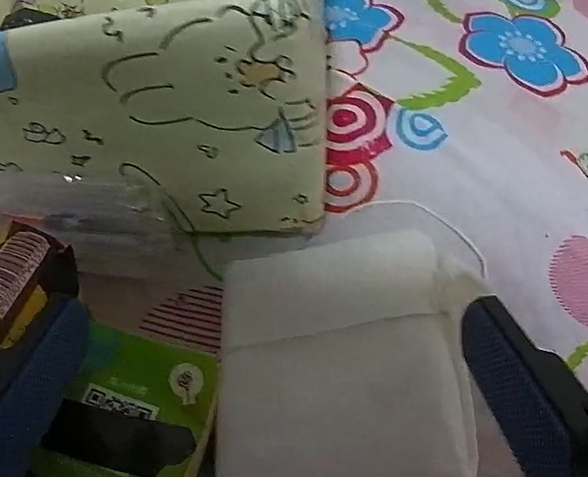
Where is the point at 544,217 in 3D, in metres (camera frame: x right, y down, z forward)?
(0.101, -0.006, 0.179)

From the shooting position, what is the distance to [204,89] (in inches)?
4.91

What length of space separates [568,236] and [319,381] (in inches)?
4.59

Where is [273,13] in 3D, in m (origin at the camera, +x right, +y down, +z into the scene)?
(-0.005, -0.053, 0.107)

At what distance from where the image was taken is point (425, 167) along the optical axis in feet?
0.654

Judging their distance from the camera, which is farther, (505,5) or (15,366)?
(505,5)

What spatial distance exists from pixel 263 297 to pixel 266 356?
2.0 cm

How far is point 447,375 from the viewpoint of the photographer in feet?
0.422

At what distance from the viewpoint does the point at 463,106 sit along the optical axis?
0.218m

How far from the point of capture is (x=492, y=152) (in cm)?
20.0

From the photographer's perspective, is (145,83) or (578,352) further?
(578,352)

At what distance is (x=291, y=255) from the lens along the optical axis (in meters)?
0.157

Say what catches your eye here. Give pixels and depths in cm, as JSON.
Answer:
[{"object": "green packet", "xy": [129, 446], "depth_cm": 12.0}]

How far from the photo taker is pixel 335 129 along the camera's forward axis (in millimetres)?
217

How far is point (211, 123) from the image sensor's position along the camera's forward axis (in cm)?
13.7

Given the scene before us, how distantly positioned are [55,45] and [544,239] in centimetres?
18.1

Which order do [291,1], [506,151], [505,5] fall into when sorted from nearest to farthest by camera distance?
[291,1] < [506,151] < [505,5]

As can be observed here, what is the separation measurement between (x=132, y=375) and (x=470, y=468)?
3.86 inches
